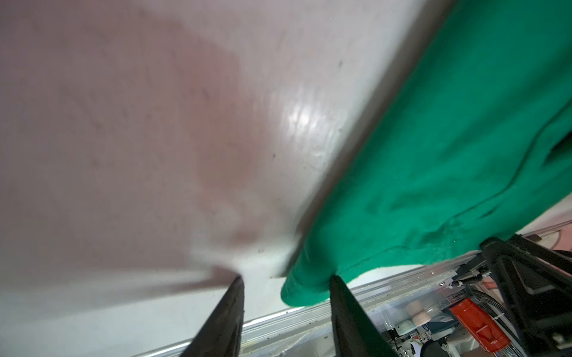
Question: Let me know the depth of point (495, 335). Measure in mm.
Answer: about 535 mm

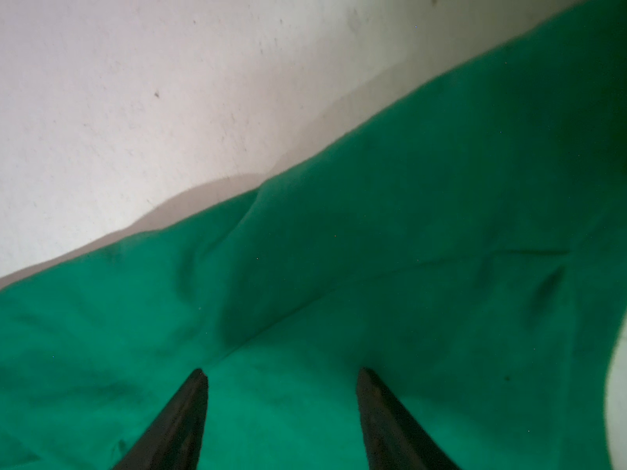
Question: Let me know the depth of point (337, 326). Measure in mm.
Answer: about 102 mm

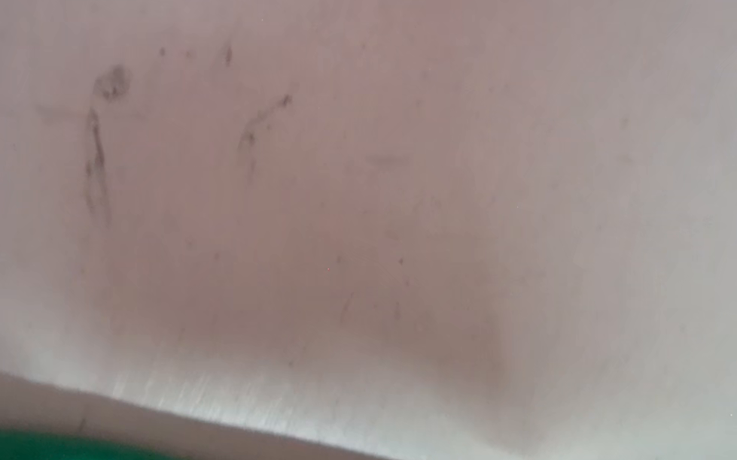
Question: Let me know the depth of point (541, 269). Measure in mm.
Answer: about 104 mm

